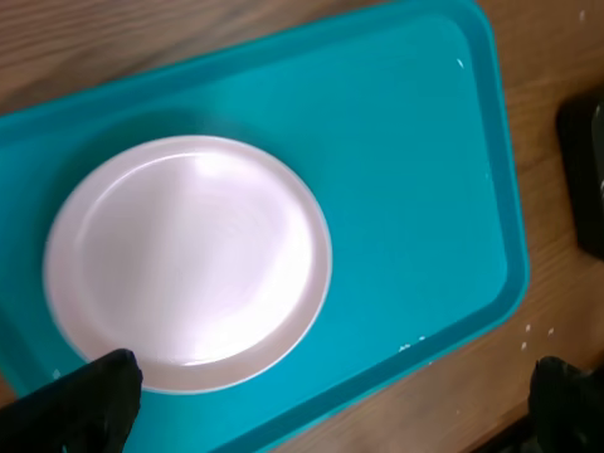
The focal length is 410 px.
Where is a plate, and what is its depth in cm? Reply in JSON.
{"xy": [189, 263], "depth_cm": 28.6}
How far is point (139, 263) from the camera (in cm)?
27.5
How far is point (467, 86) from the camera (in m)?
0.339
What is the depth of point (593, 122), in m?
0.353
